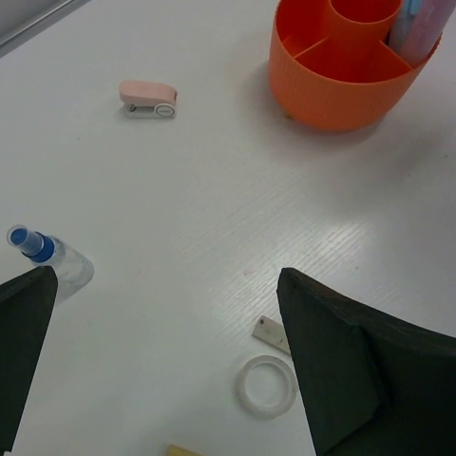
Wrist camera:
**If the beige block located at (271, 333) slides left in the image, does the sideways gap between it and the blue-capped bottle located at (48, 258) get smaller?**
Yes

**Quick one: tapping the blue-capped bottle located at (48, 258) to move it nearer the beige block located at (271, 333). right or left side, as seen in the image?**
Left

